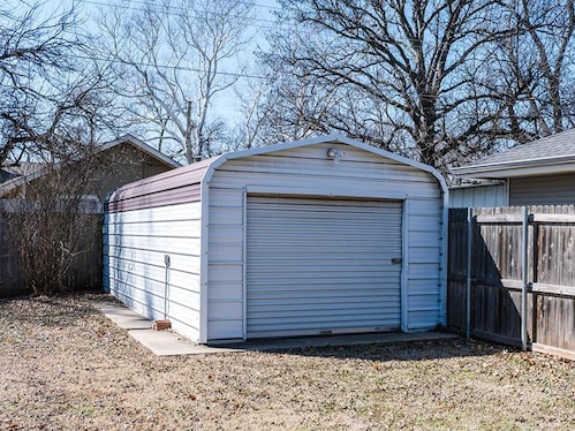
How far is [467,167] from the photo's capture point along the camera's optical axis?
1070 cm

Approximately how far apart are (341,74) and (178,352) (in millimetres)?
13154

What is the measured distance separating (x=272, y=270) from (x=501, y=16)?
13.6m

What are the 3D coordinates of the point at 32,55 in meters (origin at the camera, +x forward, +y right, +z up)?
(13.12, -5.10, 3.20)

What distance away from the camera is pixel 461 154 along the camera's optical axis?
61.6ft

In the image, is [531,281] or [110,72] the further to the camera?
[110,72]

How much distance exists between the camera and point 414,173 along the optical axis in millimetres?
9060

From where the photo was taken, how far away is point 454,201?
18170 millimetres

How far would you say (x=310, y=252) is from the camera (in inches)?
342

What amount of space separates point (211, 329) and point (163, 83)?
76.0ft

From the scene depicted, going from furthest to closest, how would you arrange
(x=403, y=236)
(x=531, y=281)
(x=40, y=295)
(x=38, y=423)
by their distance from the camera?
1. (x=40, y=295)
2. (x=403, y=236)
3. (x=531, y=281)
4. (x=38, y=423)

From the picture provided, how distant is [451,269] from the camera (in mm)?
9068

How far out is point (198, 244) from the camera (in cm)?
784

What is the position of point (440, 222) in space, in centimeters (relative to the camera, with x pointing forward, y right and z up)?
(918, 219, -11)

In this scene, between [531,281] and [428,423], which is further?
[531,281]

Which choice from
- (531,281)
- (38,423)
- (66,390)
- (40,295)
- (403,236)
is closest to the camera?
(38,423)

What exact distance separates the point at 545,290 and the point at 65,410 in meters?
5.32

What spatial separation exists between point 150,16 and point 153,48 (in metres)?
1.43

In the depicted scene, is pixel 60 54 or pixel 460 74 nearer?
pixel 60 54

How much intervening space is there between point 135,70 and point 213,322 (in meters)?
23.3

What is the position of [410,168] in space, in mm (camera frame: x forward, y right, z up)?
(9023, 1732, 655)

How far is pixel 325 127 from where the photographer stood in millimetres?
19238

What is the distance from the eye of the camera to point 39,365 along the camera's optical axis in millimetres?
6833
